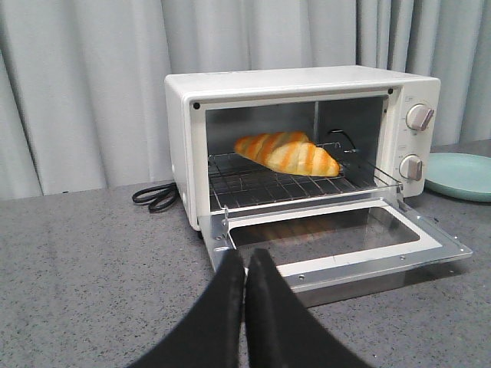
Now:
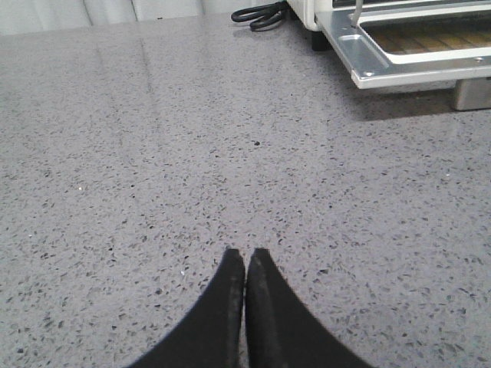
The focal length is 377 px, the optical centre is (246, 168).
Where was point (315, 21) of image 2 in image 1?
[198, 224]
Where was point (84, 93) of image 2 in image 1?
out of view
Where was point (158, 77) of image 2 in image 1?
[65, 275]
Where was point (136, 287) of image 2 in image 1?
out of view
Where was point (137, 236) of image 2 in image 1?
out of view
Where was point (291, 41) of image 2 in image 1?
[182, 227]
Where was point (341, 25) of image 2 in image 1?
[216, 234]
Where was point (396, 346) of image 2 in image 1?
out of view
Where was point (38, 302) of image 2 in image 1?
out of view
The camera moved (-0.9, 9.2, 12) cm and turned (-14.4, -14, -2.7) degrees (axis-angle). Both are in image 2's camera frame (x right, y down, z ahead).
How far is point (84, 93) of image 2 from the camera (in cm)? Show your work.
Match in image 1: out of view, so can't triangulate
Estimated depth: about 36.9 cm
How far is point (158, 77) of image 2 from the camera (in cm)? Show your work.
Match in image 1: (65, 275)
Lens distortion: small
Without the rotation = (65, 275) rotated by (14.4, 14, 2.7) degrees = (171, 167)
Disparity in y = 167 - 77 = 90 px
Pixels from centre = 167 - 168 = -1 px
Depth = (focal length * move down - pixels from centre * move ahead) / disparity = (377 * 9.2 - (-1) * 12) / 90 = (3468.4 - (-12)) / 90 = 3480.4 / 90 = 38.7 cm
